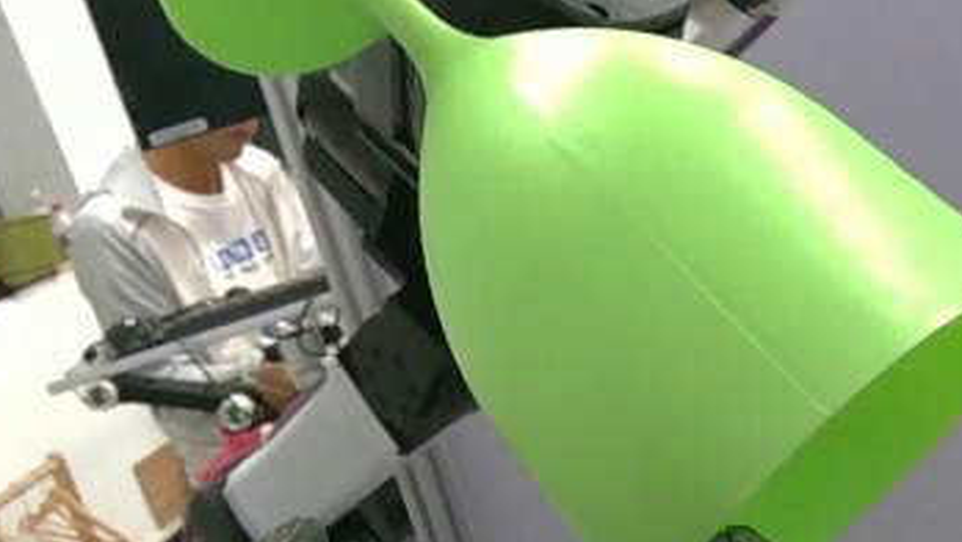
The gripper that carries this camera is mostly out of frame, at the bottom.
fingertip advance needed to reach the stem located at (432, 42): 99 mm
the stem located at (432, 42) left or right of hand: Left
